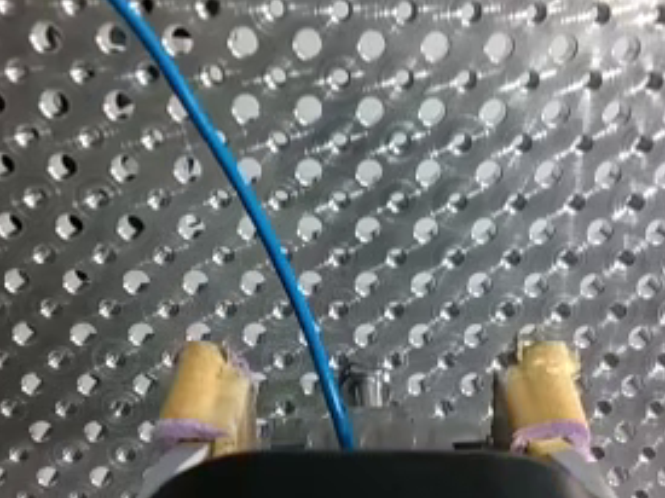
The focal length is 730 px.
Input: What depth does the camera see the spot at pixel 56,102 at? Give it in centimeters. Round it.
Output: 24
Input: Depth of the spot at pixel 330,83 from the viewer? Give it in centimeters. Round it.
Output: 23
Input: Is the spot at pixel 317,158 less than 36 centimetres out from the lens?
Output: yes
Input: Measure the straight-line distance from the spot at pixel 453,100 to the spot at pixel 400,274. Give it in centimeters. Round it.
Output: 6
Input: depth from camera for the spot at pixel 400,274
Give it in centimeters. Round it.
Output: 25
